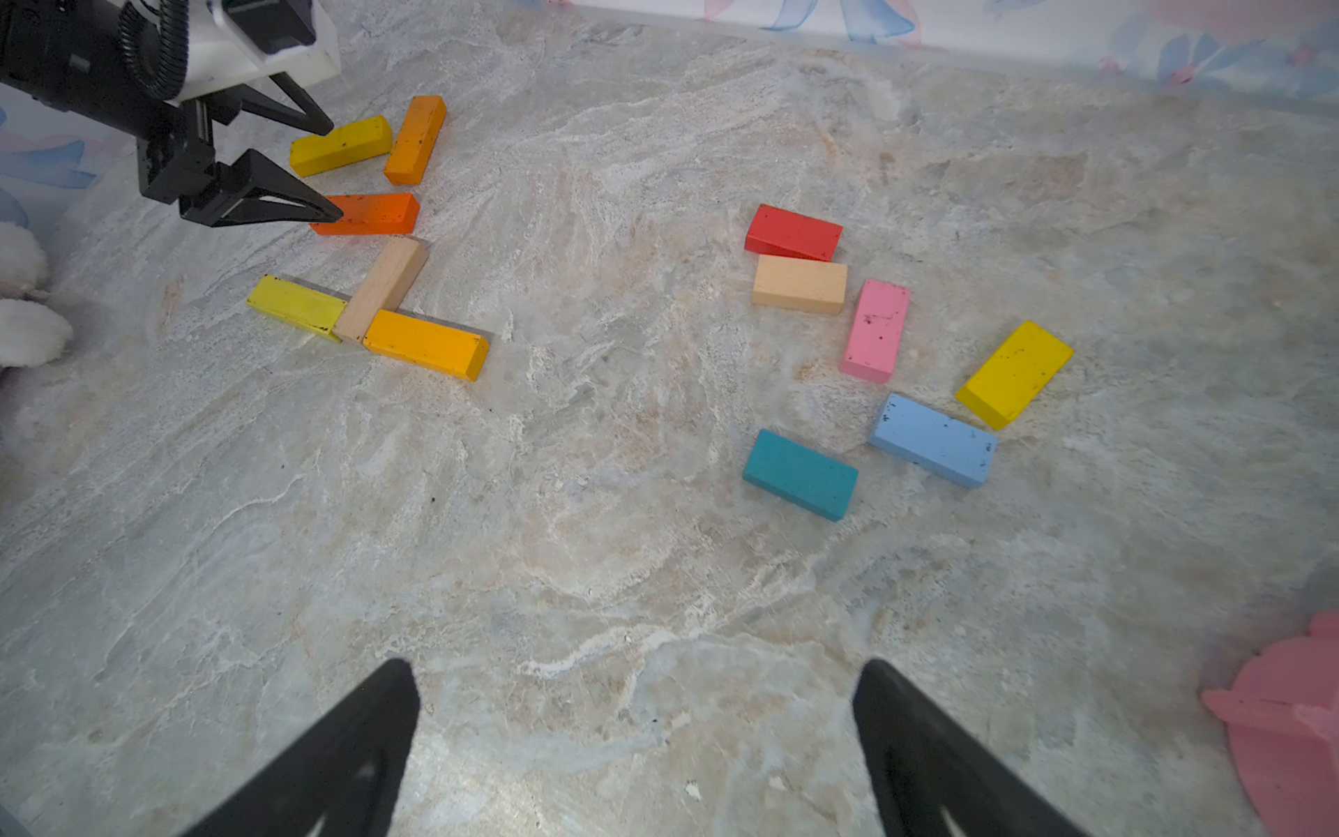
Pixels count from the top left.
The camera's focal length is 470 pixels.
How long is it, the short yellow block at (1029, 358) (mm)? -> 66 millimeters
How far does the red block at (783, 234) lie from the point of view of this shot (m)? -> 0.33 meters
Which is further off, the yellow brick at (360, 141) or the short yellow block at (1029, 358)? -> The yellow brick
